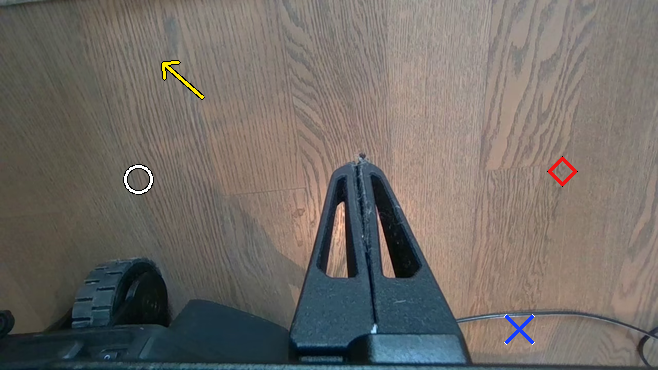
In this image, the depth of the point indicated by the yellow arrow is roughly 16.4 in.
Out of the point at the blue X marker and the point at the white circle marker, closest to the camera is the point at the white circle marker.
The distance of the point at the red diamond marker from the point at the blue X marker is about 11.6 in.
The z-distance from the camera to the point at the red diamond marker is 18.3 in.
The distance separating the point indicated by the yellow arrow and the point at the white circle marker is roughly 6.8 in.
